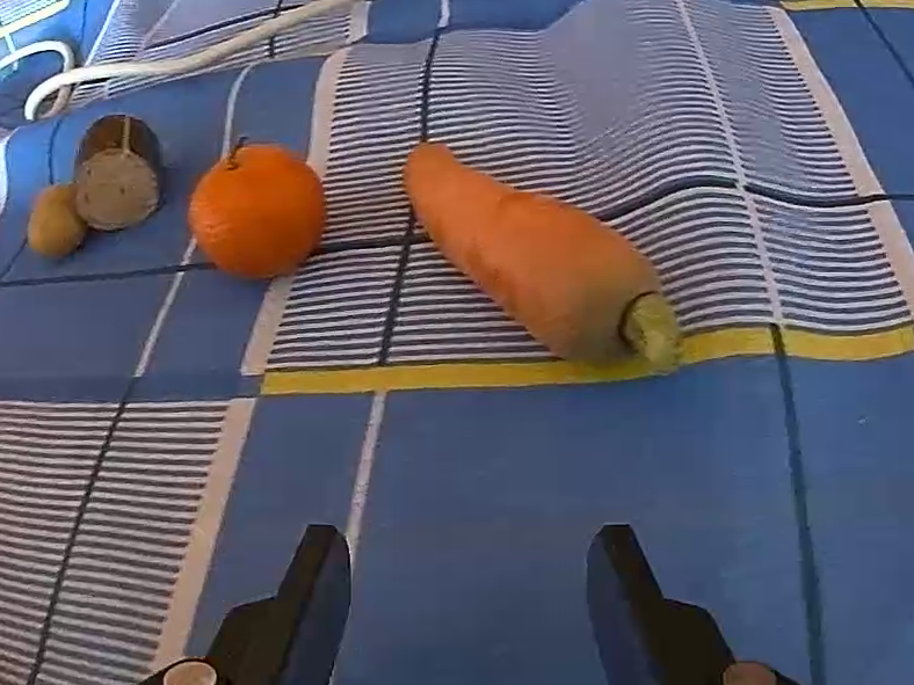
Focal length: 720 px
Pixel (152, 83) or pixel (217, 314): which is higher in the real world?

Pixel (152, 83)

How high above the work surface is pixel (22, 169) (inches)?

Roughly 0.6 inches

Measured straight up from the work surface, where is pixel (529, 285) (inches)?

Roughly 0.7 inches

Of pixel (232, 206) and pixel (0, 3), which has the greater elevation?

Pixel (0, 3)

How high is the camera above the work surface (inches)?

Roughly 5.1 inches

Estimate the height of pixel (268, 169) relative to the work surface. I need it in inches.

Roughly 1.1 inches

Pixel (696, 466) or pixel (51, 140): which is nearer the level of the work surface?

Pixel (696, 466)

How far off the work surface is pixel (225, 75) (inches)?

Roughly 0.7 inches

